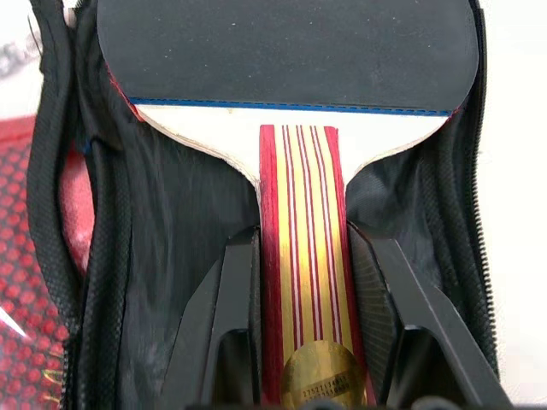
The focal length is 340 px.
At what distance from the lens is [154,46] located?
0.115 meters

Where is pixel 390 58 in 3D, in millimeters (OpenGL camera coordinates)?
(45, 55, -125)

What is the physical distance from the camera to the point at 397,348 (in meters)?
0.064

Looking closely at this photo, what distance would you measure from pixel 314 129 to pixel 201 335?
7.2cm

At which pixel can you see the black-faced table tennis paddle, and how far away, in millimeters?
(291, 52), 120 millimeters

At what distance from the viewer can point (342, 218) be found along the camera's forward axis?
3.67 inches

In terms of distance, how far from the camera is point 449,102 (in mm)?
122

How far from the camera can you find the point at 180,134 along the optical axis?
106 millimetres

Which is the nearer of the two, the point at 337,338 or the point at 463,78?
the point at 337,338

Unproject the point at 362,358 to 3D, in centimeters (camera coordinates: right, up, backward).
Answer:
(2.2, -3.7, -8.0)

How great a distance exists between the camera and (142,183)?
0.370 feet

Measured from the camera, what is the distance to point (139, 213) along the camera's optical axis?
11.3 cm

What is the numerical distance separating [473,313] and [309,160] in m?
0.077

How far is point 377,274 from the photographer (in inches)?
2.77

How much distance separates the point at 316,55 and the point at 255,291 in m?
0.089

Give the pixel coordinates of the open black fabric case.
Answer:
(189, 213)

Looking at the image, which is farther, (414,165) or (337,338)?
(414,165)

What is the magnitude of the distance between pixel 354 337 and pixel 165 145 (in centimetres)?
8.9
